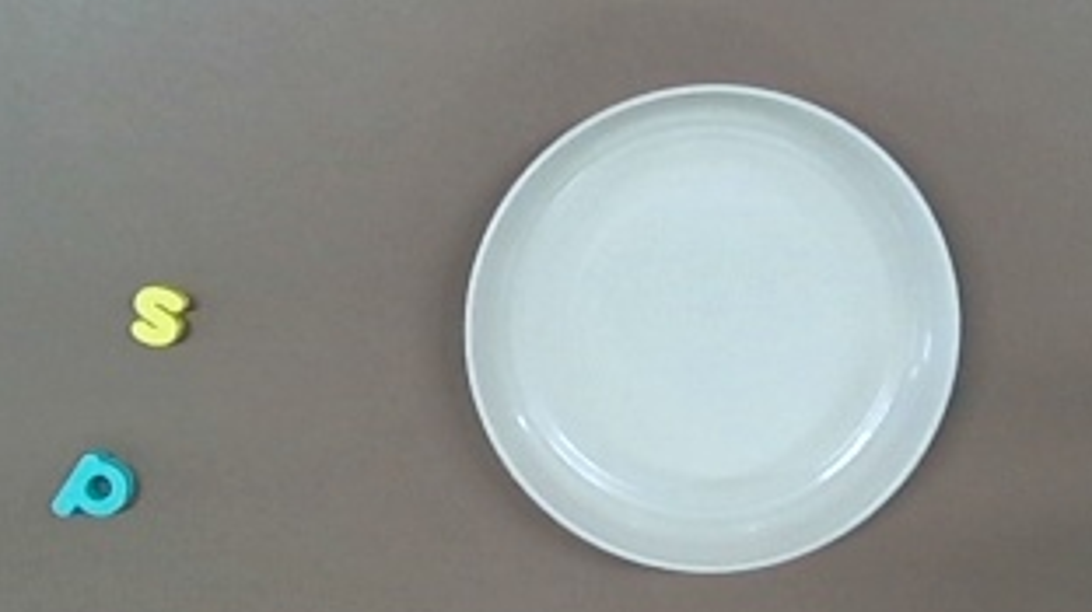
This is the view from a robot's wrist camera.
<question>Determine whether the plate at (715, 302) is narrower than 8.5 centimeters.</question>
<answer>no</answer>
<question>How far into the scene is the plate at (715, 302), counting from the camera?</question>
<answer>56.0 centimeters</answer>
